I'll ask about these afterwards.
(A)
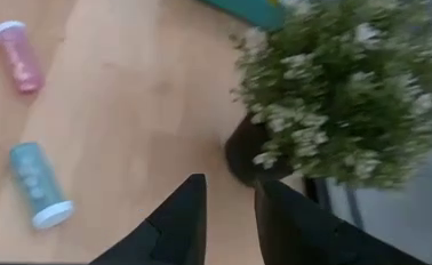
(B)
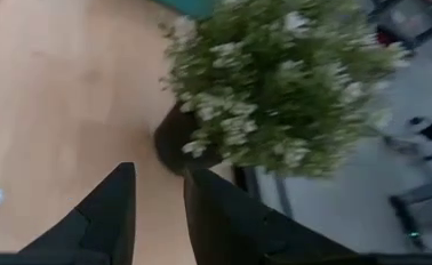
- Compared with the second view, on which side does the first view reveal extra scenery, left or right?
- left
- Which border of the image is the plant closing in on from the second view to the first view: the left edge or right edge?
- right edge
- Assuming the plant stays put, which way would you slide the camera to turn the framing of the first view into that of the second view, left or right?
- right
